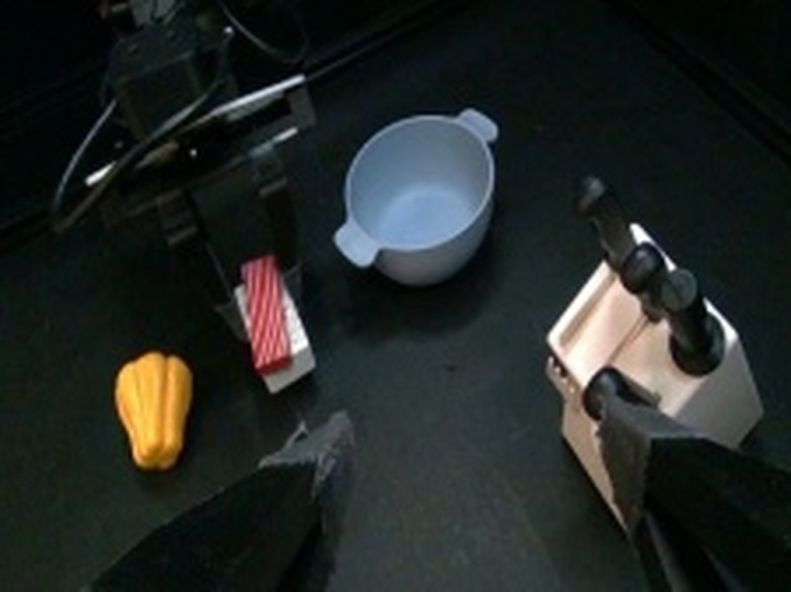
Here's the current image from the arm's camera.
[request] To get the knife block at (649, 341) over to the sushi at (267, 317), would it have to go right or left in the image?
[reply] left
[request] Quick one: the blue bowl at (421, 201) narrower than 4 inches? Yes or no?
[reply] no
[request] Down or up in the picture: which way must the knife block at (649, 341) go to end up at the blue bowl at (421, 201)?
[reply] up
